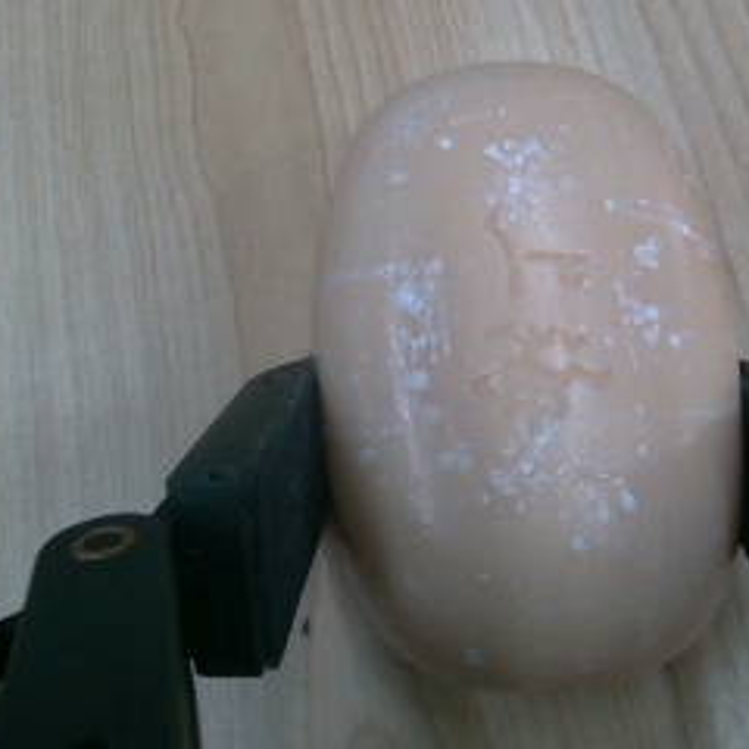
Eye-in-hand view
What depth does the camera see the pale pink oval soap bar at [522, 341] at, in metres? 0.08 metres.
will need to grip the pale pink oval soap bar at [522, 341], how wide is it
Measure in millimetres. 50 millimetres.
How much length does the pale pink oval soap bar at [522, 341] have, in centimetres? 8 centimetres.
